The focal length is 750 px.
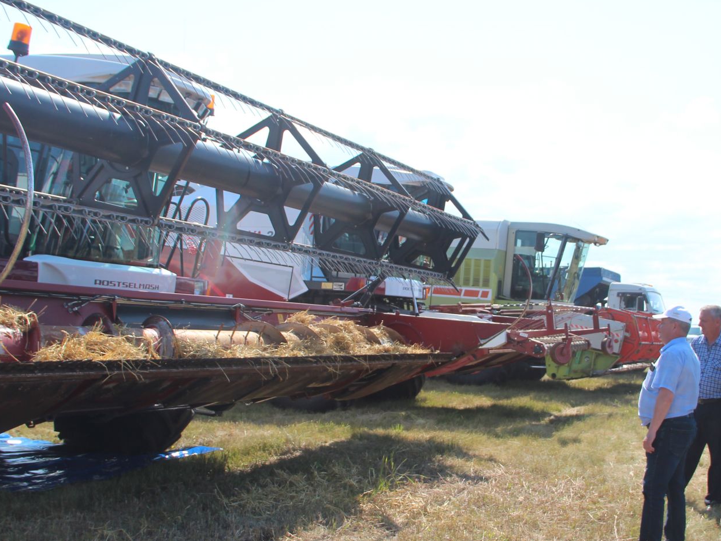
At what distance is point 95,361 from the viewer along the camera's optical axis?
3895 millimetres

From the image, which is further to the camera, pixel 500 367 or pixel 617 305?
pixel 617 305

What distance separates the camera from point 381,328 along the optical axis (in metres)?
6.95

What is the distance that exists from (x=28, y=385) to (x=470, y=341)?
4062 mm

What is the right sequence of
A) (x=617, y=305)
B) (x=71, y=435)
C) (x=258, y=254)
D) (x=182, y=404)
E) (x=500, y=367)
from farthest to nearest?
(x=617, y=305) > (x=500, y=367) > (x=258, y=254) > (x=71, y=435) > (x=182, y=404)

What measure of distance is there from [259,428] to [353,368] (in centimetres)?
200

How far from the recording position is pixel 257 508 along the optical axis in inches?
181

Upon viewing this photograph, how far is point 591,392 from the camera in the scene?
11927 millimetres

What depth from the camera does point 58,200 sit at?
17.7 feet

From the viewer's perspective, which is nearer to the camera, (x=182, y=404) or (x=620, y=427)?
(x=182, y=404)

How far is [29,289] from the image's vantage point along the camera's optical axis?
15.3ft

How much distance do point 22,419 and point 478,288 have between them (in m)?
12.0

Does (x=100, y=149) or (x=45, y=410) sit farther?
(x=100, y=149)

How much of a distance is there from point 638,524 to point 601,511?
268 millimetres

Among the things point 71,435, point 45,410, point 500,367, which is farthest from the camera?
point 500,367

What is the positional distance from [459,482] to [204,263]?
3.81m

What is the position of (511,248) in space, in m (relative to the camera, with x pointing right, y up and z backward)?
(3.18, 0.45, -15.64)

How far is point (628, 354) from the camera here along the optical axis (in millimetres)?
10367

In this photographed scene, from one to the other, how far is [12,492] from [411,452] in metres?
2.91

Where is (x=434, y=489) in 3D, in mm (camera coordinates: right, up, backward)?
(518, -1521, -5174)

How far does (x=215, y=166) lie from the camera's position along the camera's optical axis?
6033 mm

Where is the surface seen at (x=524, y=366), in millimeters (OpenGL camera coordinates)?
(2568, -1499, -11599)

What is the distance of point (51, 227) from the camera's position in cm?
627
